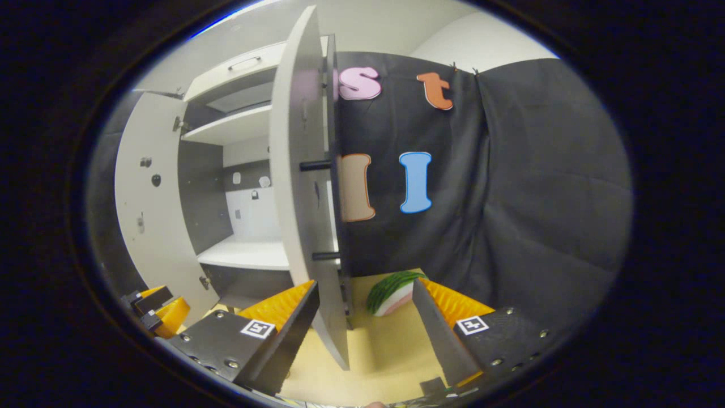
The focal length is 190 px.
1. The watermelon-slice toy @ (391, 292) — depth? I need it in centimeters. Format: JSON
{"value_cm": 52.4}
2. Pixel (398, 283): more than 70 cm from the lens or not? Format: JSON
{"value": false}
3. How far away does pixel (402, 158) sit from the point where this was shot? I need it in centimeters. Format: JSON
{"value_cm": 71.7}
4. what is distance of pixel (289, 145) to the camera
I need it in centimeters. Format: JSON
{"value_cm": 11.6}
5. So how far away from us is pixel (286, 279) in this picture? I need it in centimeters. Format: JSON
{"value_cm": 61.8}
